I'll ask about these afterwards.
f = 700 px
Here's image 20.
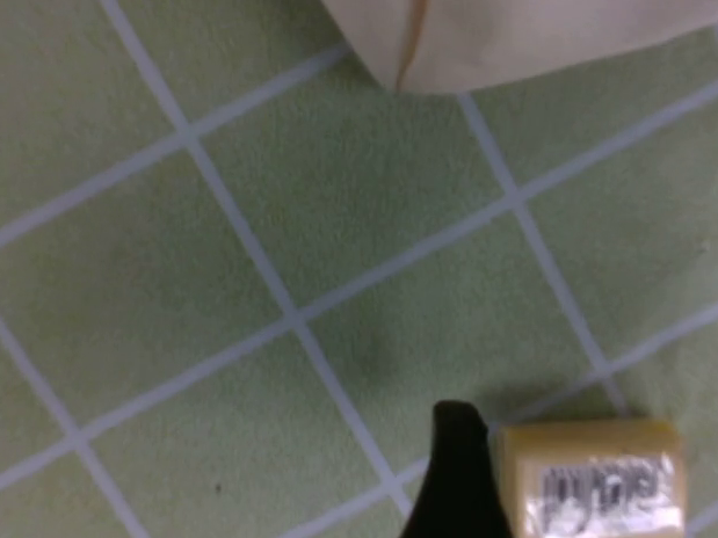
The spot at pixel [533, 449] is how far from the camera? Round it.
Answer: about 14 centimetres
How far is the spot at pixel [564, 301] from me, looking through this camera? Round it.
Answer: about 15 centimetres
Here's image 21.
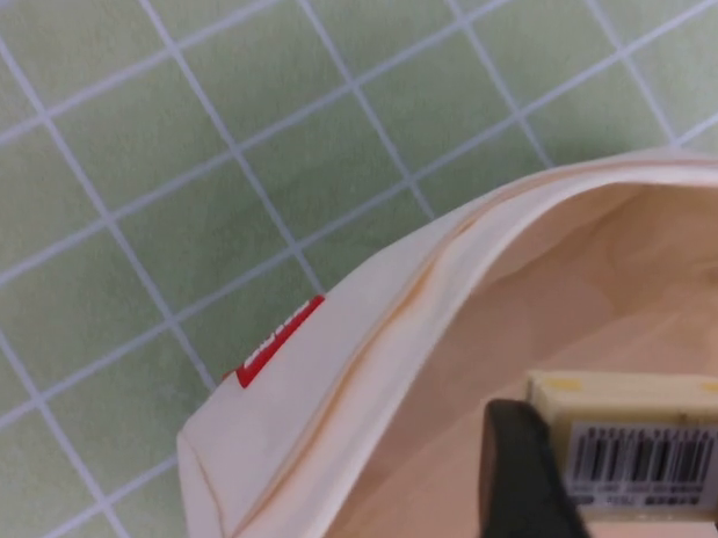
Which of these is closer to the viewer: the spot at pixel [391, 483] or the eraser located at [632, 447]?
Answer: the eraser located at [632, 447]
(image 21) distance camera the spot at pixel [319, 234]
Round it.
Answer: about 25 centimetres
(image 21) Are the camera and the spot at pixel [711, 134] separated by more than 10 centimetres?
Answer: yes
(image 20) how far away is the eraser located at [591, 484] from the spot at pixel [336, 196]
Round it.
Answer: about 8 centimetres
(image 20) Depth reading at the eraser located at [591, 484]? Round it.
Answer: about 14 centimetres
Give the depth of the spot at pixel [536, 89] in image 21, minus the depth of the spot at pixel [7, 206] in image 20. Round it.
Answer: 14 centimetres
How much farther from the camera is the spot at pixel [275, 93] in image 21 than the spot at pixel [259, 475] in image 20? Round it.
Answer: 11 centimetres
